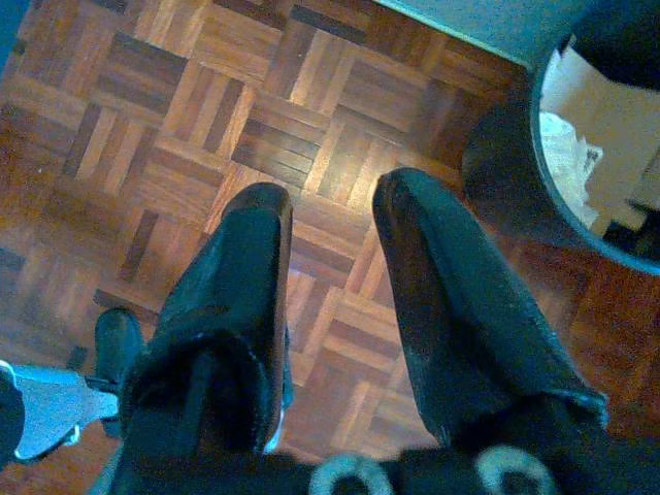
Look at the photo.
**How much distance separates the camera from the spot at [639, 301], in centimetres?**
Approximately 69.3 centimetres.

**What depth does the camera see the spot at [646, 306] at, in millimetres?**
About 693 millimetres.

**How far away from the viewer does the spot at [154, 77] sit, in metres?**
About 0.678 metres from the camera.

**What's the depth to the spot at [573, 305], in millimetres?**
Roughly 697 millimetres from the viewpoint.

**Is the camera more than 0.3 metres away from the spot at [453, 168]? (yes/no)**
Yes.

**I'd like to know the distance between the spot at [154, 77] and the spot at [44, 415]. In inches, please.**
20.3 inches

